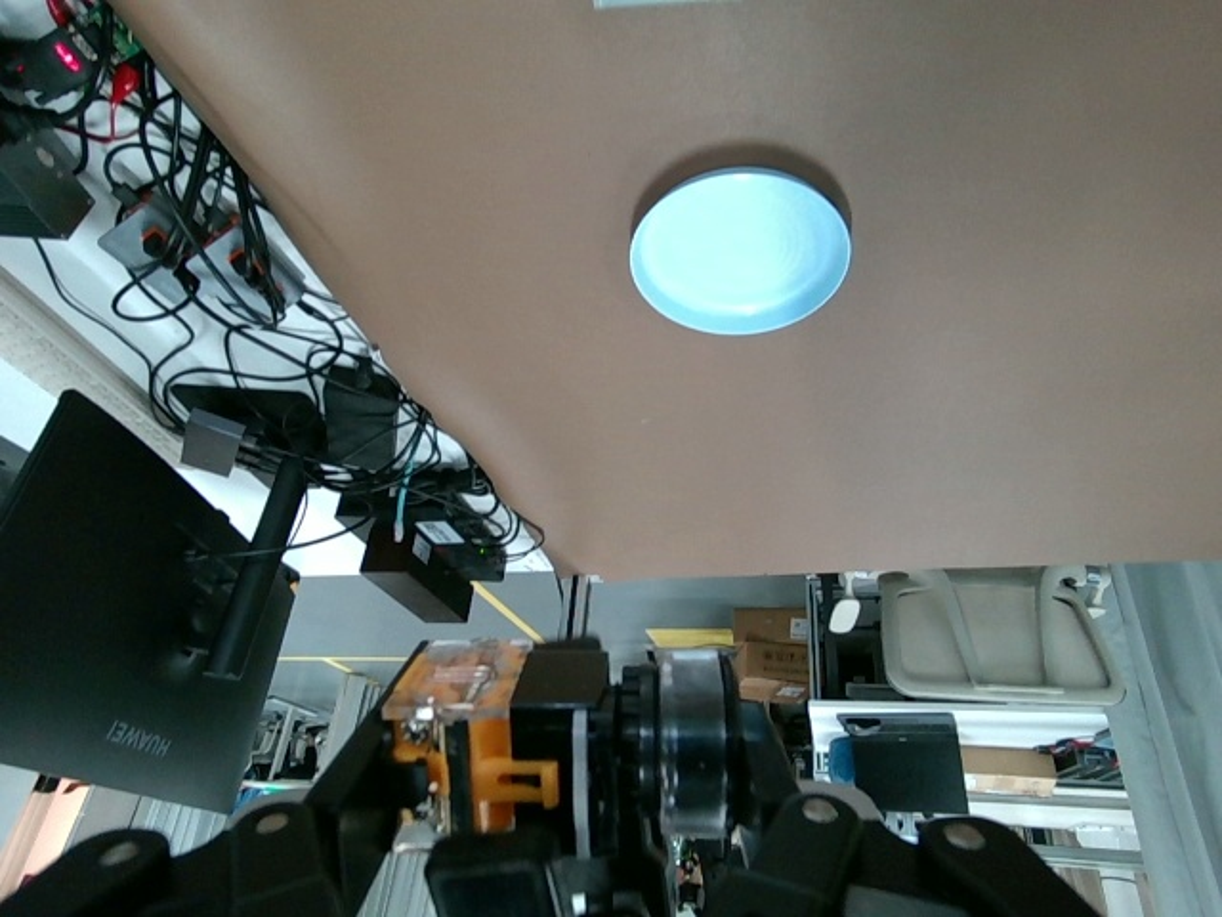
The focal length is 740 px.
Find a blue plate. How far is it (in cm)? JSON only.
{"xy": [745, 249], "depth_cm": 64.3}
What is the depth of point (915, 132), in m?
0.535
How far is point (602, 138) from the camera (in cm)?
56.1
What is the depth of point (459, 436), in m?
0.952
